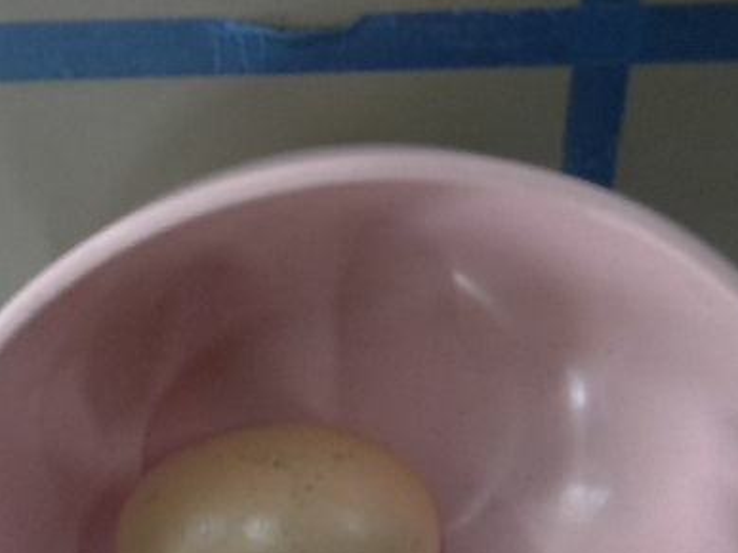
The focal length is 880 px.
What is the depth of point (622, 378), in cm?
14.4
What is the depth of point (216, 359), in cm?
16.8
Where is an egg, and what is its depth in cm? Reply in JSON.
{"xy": [273, 546], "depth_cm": 15.1}
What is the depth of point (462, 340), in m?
0.162
